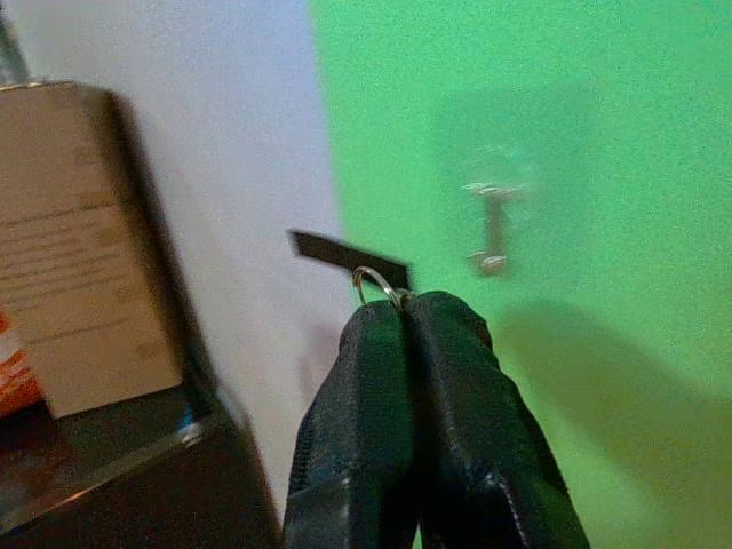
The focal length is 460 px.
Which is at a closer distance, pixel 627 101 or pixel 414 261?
pixel 627 101

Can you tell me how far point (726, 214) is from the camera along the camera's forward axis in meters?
0.085

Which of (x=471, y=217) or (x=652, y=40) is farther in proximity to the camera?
(x=471, y=217)

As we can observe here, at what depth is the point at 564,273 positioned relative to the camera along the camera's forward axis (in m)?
0.118

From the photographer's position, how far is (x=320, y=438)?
2.47 inches

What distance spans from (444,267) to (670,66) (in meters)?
0.084

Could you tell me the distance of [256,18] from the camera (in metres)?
0.221

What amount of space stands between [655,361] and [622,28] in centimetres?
7.2

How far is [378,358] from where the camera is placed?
0.235 ft

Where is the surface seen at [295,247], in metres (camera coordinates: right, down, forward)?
(-0.040, -0.013, 0.262)

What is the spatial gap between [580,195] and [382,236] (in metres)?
0.088

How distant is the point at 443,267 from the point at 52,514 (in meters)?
0.542

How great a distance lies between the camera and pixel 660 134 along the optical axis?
0.296 ft

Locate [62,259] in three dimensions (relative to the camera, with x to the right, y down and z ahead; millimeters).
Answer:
(-350, -12, 531)

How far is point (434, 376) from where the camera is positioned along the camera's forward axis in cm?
6.9

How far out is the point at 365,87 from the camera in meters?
0.165

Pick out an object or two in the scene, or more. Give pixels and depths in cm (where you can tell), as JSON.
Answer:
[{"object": "hook", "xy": [491, 224], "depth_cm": 13.3}, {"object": "thin silver key ring", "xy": [375, 280]}]

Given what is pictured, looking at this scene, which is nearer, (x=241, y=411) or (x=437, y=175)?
(x=437, y=175)
